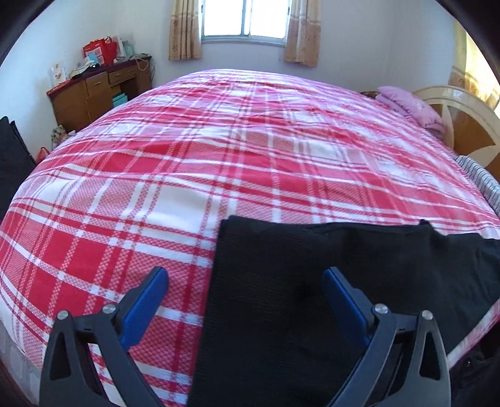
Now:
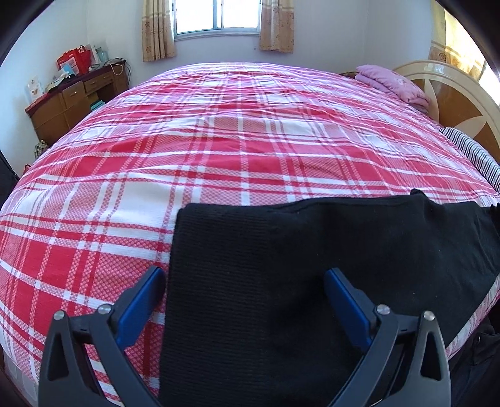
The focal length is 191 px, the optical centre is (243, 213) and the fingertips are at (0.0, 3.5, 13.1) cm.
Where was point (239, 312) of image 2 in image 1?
[272, 317]
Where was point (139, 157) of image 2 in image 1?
[173, 161]
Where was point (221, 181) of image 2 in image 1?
[255, 196]
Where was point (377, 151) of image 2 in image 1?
[392, 180]
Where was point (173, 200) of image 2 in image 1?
[210, 209]
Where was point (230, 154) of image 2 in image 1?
[261, 170]
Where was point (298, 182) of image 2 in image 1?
[322, 204]
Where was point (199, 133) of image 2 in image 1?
[232, 145]
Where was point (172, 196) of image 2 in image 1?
[209, 205]
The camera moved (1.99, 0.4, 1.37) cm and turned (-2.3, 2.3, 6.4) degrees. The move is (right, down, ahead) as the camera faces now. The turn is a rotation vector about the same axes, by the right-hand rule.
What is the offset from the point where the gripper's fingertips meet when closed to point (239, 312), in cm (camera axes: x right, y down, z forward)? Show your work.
Same point in image 1: (272, 317)
Lens distortion: too large to triangulate
Depth by eye ~ 8.3 cm
Right of the camera ~ -0.2 cm
Down from the camera ~ 4.7 cm
Offset = (right, down, depth) - fingertips = (-0.2, 4.7, 8.3) - (0.0, 3.5, 13.1) = (-0.2, 1.2, -4.8) cm
Between the fingers? maybe
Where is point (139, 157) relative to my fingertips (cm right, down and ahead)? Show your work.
Same point in image 1: (173, 161)
Lens distortion: too large to triangulate
Depth by eye ~ 17.8 cm
Right of the camera ~ -11.2 cm
Down from the camera ~ -6.0 cm
Offset = (right, down, depth) - fingertips = (-11.2, -6.0, 17.8) - (0.0, 3.5, 13.1) = (-11.2, -9.5, 4.7) cm
Between the fingers? no
